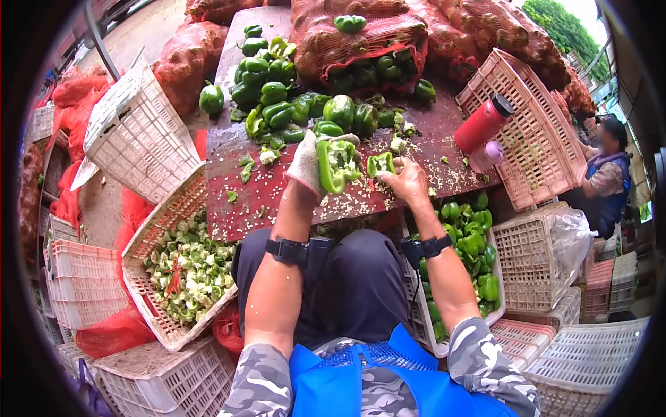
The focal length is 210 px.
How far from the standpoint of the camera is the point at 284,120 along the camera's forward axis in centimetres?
49.4

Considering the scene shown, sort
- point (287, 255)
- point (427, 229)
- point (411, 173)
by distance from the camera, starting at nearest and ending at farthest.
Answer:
1. point (287, 255)
2. point (427, 229)
3. point (411, 173)

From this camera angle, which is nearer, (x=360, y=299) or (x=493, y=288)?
(x=360, y=299)

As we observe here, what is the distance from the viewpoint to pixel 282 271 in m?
0.310

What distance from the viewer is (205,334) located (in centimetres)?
49.1

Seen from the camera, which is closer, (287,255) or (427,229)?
(287,255)

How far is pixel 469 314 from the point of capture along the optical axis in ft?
1.012

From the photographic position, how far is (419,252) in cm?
41.3

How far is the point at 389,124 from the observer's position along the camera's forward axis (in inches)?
22.56

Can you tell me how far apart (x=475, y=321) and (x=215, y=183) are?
2.060 ft

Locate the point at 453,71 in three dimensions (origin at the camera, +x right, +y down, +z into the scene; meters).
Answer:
(0.425, -0.514, 0.637)

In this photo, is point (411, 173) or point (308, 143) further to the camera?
point (411, 173)

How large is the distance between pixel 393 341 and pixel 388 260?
0.162 m

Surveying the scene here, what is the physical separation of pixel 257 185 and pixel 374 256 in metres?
0.313

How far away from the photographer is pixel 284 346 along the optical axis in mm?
277

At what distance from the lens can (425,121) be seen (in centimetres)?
60.9

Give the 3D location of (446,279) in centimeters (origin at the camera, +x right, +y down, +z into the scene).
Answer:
(19.4, 14.2, 35.2)

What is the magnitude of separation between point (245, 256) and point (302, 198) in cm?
15.4

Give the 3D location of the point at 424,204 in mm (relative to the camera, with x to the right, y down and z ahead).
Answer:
(156, 2, 399)

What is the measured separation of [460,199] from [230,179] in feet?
2.227

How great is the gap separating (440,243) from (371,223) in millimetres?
454

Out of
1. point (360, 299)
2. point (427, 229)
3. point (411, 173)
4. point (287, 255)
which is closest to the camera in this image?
point (287, 255)

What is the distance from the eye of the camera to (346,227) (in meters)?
0.823
